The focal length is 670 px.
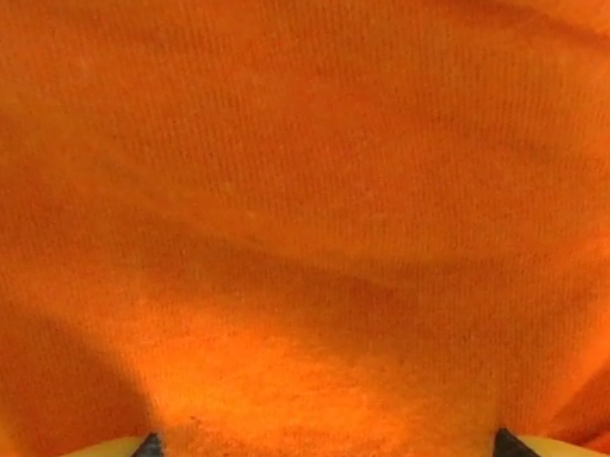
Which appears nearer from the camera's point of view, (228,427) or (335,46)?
(335,46)

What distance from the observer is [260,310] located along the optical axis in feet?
0.283

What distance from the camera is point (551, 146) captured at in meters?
0.079

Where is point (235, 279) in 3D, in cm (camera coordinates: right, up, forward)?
(-0.9, -0.6, 8.4)

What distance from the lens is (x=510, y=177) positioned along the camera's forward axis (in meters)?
0.081

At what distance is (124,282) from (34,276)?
0.011m

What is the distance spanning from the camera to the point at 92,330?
85 millimetres

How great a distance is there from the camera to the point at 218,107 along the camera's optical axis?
0.241 ft

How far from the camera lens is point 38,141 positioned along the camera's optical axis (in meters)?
0.076

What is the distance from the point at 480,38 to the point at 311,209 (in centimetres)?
2.7

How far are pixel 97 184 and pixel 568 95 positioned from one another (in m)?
0.056

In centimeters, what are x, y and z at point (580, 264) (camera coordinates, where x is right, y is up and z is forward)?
(3.6, -0.5, 8.6)

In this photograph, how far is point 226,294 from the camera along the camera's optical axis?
8.5 cm

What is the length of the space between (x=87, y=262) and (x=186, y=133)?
0.021 meters

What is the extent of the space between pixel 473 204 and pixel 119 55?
0.045m

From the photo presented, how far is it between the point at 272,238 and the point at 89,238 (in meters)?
0.022

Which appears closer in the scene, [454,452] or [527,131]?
[527,131]

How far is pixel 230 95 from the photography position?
0.241ft

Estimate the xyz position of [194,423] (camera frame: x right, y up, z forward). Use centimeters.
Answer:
(-1.5, -2.7, 9.2)

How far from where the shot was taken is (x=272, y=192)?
3.07 inches
